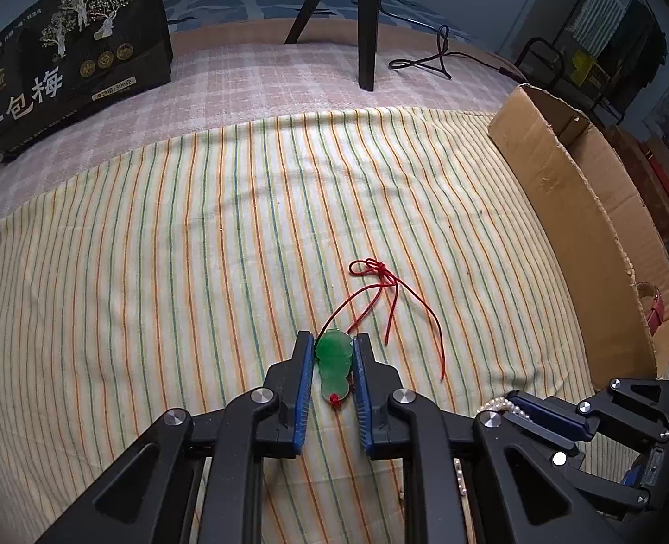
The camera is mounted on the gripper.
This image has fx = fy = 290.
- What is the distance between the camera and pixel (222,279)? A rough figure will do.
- 13 centimeters
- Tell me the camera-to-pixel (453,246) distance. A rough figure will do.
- 16 centimeters
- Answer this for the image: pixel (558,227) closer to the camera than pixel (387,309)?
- no
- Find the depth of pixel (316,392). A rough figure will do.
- 12 centimeters
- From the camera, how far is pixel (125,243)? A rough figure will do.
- 12 centimeters
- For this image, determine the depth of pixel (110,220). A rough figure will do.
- 13 centimeters
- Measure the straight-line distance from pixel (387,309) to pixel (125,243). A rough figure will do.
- 14 centimeters
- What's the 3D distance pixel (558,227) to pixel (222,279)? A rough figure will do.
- 23 centimeters
